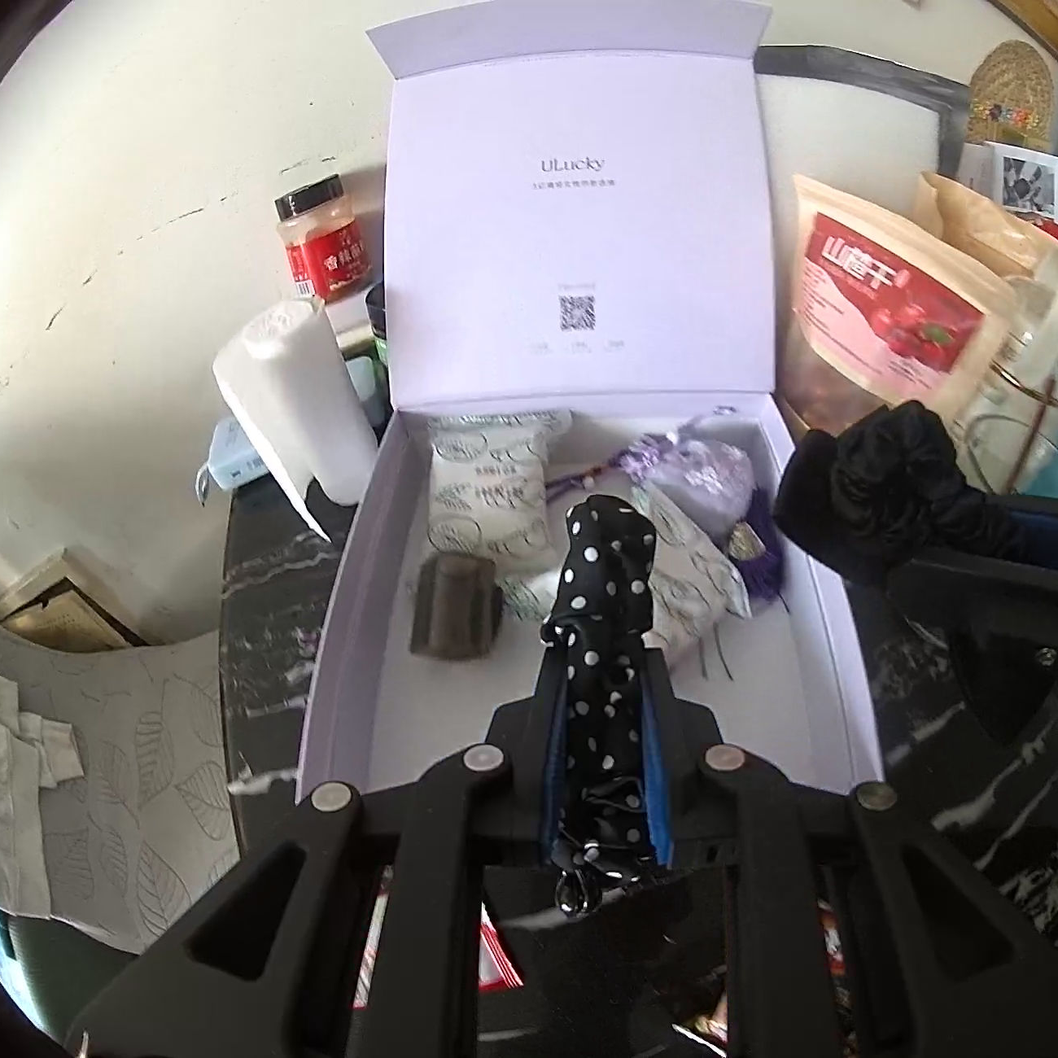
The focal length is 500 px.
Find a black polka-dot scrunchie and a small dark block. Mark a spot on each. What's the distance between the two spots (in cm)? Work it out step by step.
Black polka-dot scrunchie: at (605, 602), depth ≈ 11.5 cm
Small dark block: at (455, 605), depth ≈ 22.8 cm
Gap across the image ≈ 7.3 cm
Depth gap = 22.8 - 11.5 = 11.3 cm
Distance = √(gap across the image² + depth gap²) = √(7.3² + 11.3²) = 13.5 cm
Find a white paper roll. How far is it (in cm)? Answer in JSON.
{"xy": [290, 406], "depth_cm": 25.5}
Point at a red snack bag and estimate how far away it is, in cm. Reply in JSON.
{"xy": [886, 310], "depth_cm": 21.1}
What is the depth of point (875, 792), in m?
0.065
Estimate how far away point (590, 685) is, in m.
0.108
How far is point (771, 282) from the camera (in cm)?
27.2
